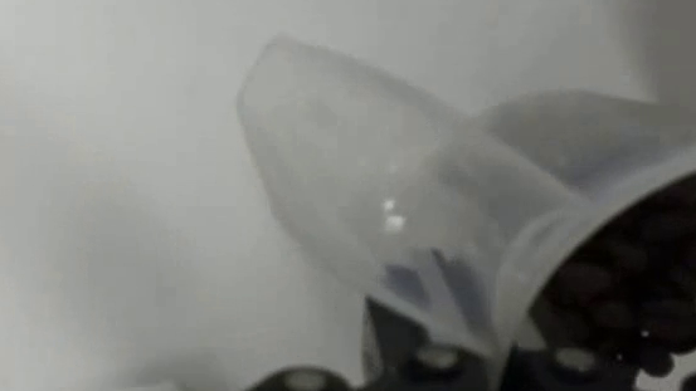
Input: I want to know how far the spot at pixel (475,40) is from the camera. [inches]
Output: ~9 inches.
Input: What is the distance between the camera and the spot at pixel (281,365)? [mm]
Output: ~259 millimeters.
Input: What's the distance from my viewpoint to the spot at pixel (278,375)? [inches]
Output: ~5 inches.
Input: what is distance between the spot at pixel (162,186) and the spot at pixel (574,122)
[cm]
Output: ~11 centimeters.
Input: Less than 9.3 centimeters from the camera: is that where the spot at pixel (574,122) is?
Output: No.
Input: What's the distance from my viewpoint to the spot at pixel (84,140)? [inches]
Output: ~9 inches.
